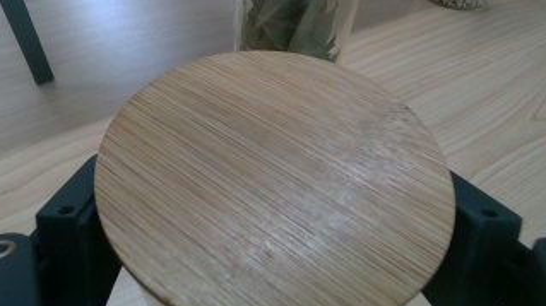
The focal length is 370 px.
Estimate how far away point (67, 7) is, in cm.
34.2
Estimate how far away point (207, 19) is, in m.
0.332
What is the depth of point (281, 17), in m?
0.187
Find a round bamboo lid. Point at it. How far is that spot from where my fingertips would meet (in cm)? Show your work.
Where the fingertips would meet: pixel (257, 171), depth ≈ 11.4 cm
Round bamboo lid: pixel (274, 194), depth ≈ 6.1 cm
Ahead = object depth - fingertip depth = 6.1 - 11.4 = -5.3 cm
Right of the fingertips ≈ -0.2 cm
Down from the fingertips ≈ 0.0 cm
Total distance = √(ahead² + right² + down²) = √((-5.3)² + (-0.2)² + 0.0²) = 5.3 cm
